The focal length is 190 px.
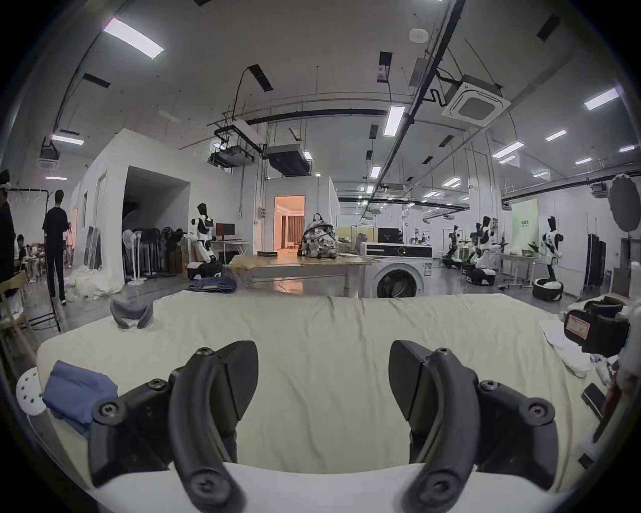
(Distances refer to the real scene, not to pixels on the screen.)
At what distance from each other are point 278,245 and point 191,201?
3.503 meters

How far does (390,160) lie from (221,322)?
268.61 inches

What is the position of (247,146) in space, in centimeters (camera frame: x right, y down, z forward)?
(-246.5, -372.4, 538.0)

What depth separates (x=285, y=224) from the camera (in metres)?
6.997

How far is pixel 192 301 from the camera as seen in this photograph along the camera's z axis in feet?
2.384

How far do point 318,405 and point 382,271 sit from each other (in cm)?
130.4

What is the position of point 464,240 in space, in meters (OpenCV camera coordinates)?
(5.013, -0.562, 5.380)

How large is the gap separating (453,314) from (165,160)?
5.437m

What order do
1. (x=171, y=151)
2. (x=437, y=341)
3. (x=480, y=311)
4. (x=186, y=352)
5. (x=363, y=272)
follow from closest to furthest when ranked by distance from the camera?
(x=186, y=352) < (x=437, y=341) < (x=480, y=311) < (x=363, y=272) < (x=171, y=151)

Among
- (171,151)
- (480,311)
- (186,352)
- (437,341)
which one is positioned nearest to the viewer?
(186,352)

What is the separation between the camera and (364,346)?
51.1 cm

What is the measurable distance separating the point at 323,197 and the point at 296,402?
21.568 ft

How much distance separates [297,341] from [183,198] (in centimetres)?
536.6

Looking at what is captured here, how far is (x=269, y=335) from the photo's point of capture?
55.2cm

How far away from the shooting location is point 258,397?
29.6cm

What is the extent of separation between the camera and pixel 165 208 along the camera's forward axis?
4.176 metres

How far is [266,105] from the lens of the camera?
433.7 cm

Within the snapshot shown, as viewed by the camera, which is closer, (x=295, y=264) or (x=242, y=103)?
(x=295, y=264)

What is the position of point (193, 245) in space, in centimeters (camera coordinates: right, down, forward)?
(-339.1, -30.5, 432.6)

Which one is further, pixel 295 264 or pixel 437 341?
pixel 295 264

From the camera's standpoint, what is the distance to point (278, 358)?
0.439m

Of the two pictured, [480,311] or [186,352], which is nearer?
[186,352]

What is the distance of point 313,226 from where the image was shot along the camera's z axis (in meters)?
1.403
